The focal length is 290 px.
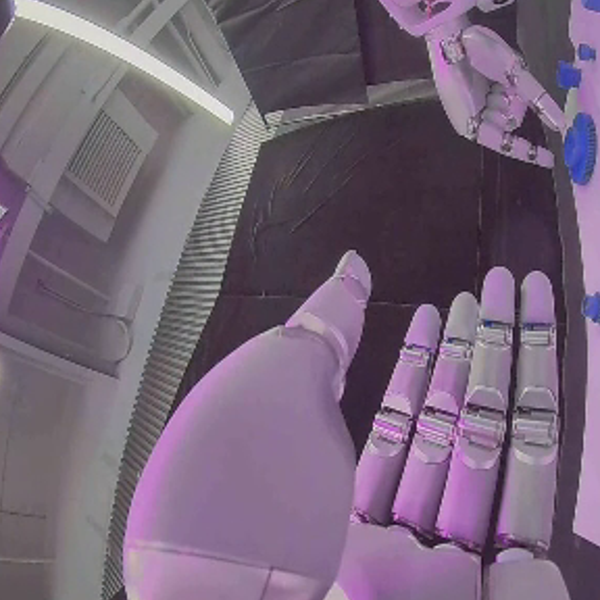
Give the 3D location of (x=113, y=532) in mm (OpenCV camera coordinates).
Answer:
(-1071, 961, 1162)

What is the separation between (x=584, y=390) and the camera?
0.175m

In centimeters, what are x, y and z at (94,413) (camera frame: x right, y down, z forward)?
(-130.1, 50.7, 146.9)

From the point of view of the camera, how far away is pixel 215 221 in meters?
1.436

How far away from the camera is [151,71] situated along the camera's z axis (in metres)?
1.311

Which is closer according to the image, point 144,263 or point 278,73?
point 278,73

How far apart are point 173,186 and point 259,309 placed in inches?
50.52

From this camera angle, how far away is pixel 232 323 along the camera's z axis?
107.4cm

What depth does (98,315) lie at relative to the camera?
1.576 meters

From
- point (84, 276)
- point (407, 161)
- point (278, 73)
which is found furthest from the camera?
point (84, 276)

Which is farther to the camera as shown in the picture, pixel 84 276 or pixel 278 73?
pixel 84 276

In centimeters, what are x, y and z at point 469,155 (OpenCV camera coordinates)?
(51.0, -38.1, 75.5)

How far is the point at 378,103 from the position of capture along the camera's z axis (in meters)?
1.125

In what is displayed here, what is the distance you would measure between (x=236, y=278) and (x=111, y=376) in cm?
105.9

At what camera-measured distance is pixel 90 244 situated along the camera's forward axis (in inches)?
61.71

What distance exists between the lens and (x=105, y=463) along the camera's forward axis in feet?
4.437

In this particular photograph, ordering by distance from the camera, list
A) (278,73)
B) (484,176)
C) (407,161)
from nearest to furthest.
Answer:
(484,176) < (407,161) < (278,73)

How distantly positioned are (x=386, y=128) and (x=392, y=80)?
30.6cm

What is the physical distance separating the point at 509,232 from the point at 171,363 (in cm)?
137.0

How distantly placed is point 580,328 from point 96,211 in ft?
7.032

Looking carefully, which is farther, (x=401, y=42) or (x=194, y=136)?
(x=194, y=136)

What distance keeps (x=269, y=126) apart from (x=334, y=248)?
0.876 m

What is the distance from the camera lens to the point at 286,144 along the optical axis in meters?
1.310
